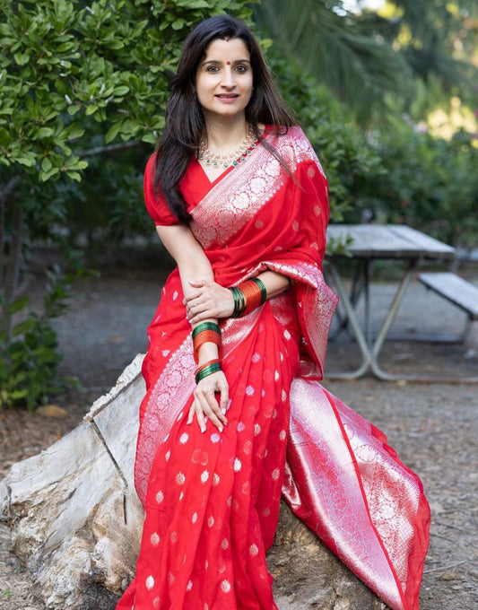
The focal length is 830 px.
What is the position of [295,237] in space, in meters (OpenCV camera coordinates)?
(0.17, -0.20, 2.52)

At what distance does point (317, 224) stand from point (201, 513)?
3.09 ft

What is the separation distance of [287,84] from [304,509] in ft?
8.41

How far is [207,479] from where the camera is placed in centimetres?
214

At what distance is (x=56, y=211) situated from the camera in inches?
180

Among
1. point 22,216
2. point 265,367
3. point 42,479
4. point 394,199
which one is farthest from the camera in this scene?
point 394,199

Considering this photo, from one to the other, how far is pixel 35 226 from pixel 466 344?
3.80 meters

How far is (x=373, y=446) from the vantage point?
2.48 m

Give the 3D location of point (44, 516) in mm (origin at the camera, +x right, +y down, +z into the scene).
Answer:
(-694, 753, 2965)

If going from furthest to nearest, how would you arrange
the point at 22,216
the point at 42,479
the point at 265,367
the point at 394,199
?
the point at 394,199, the point at 22,216, the point at 42,479, the point at 265,367

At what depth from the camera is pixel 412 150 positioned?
10555 millimetres

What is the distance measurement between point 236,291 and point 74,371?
3500 mm

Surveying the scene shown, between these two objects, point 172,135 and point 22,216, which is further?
point 22,216

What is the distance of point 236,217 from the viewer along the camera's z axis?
244cm

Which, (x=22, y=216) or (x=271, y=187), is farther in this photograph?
(x=22, y=216)

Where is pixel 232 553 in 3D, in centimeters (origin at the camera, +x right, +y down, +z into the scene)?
(-2, 65, 217)

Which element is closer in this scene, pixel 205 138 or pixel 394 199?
pixel 205 138

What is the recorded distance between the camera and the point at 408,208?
10180 millimetres

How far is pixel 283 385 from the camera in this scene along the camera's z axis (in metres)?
2.37

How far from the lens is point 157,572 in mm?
2184

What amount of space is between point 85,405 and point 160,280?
5445 millimetres

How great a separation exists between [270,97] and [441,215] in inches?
326

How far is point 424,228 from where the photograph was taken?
10.5 meters
